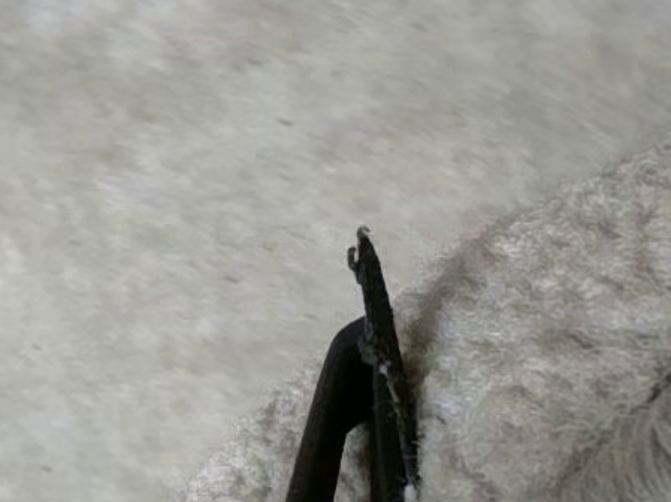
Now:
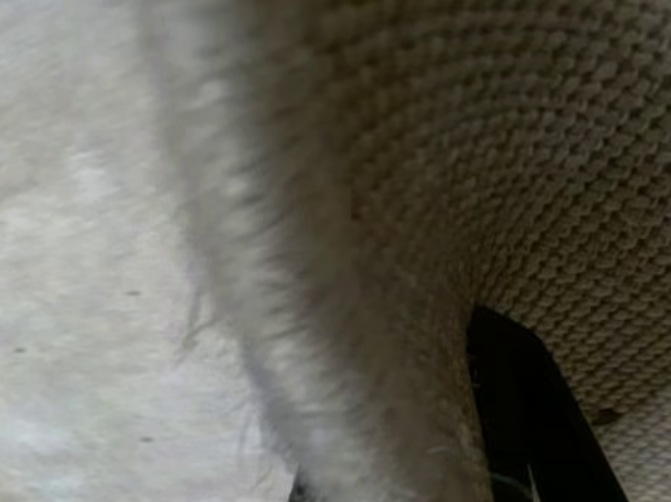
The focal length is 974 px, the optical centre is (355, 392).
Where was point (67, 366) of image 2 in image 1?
[0, 392]
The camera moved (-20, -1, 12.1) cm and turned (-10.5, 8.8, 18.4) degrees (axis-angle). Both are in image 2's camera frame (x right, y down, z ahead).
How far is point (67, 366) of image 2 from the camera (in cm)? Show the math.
Same point in image 1: (0, 392)
Lens distortion: small
With the camera's turn undone = (0, 392) rotated by (10.5, -8.8, -18.4) degrees = (-191, 355)
Disparity in x = -191 − 67 = -258 px
Pixels from centre = -191 − 355 = -546 px
Depth = (focal length × move right − pixels from centre × move ahead) ÷ disparity = (974 × (-20) − (-546) × 12.1) ÷ (-258) = (-19480 − (-6606.6)) ÷ (-258) = -12873.4 ÷ (-258) = 49.9 cm
